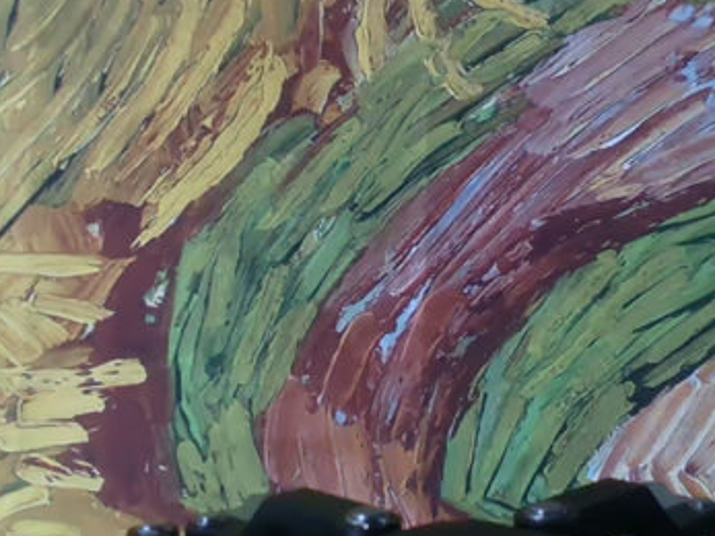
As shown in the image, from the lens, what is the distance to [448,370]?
421 millimetres

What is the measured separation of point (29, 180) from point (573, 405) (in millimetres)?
265

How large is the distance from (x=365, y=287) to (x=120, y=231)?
0.113 meters

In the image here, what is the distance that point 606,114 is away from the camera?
0.411 m

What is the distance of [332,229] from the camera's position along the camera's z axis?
0.425 metres

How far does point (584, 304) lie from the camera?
414 millimetres

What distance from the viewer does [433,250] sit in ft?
1.380

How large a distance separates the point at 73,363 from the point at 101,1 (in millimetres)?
163

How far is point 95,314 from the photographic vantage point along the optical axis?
0.438m

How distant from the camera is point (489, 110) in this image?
0.416 metres

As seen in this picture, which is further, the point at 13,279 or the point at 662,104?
the point at 13,279

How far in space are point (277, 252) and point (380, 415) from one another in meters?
0.087

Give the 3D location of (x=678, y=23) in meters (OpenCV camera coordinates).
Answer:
(0.145, -0.111, 0.406)

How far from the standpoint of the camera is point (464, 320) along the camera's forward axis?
0.420 metres

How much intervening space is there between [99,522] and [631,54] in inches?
12.53

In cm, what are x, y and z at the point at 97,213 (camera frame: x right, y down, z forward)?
(-11.5, -2.5, 43.7)

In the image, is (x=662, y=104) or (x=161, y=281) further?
(x=161, y=281)

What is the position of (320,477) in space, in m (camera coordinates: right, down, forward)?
(-0.016, 0.094, 0.429)

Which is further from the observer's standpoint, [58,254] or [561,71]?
[58,254]

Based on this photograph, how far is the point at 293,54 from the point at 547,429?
8.07 inches

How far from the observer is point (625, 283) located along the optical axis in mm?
412
